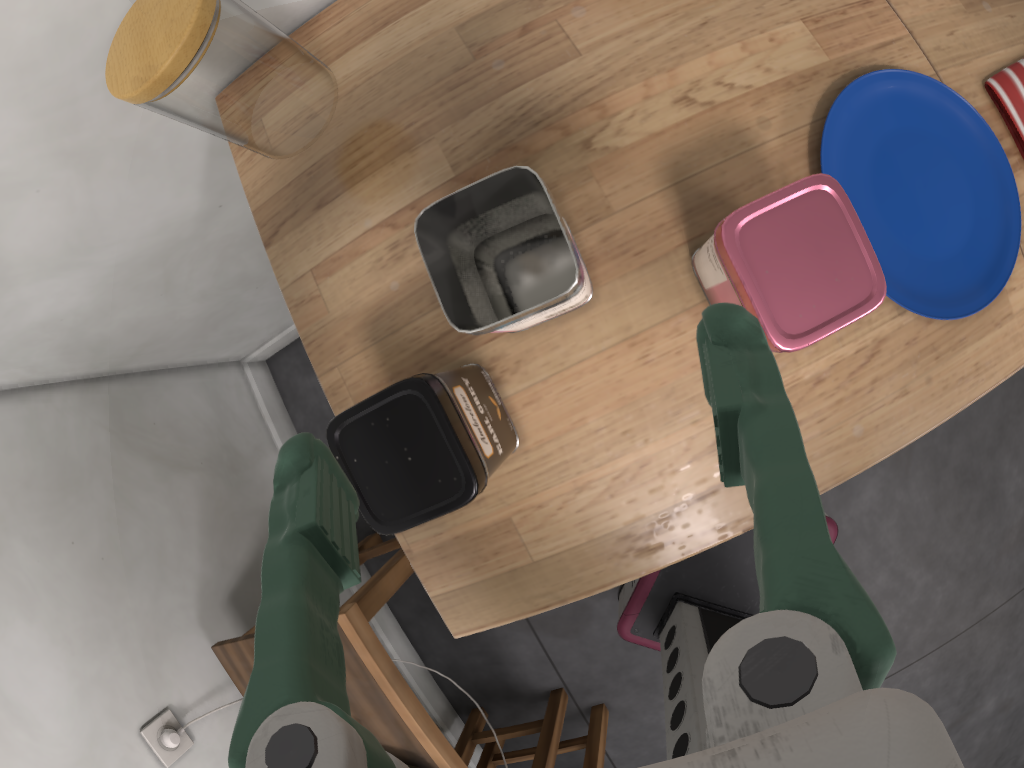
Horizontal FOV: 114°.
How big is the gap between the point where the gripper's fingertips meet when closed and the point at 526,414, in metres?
0.241

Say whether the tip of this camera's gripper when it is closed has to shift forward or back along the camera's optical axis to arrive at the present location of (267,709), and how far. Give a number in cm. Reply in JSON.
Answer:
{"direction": "back", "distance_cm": 7.2}

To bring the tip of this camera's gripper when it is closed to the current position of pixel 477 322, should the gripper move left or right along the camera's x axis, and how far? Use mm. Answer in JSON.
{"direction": "left", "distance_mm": 21}

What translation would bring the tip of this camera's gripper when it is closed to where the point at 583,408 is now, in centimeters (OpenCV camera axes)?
(5.1, 0.9, 23.1)

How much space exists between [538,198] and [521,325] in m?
0.082

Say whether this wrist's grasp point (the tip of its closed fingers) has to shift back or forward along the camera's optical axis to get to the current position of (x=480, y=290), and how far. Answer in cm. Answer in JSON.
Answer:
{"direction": "forward", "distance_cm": 21.9}

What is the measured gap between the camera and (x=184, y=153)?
18.28 inches

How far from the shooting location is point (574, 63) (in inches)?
13.34

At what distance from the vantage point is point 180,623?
793 mm

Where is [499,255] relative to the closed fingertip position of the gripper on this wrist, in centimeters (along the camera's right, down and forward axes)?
(-0.9, -10.1, 22.9)

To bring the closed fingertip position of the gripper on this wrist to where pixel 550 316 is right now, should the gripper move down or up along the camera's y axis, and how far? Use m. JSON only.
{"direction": "up", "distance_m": 0.053}

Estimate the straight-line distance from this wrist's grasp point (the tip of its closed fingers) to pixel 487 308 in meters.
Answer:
0.228

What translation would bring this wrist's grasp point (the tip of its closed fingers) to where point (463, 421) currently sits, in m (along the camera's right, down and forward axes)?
(-0.027, 0.013, 0.151)

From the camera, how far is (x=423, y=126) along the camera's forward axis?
0.369 m

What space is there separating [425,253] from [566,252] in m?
0.124

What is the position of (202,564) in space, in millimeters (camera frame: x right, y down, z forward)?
(-665, 388, 920)

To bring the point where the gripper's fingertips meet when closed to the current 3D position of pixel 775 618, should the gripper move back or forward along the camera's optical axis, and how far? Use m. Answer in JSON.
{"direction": "back", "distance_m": 0.083}

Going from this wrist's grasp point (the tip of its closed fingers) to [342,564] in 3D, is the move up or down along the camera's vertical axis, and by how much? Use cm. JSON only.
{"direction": "down", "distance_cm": 3.3}

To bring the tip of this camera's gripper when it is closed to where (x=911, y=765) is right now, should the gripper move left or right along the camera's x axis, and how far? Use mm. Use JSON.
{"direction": "right", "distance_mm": 31}

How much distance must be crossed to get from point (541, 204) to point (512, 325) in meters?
0.091
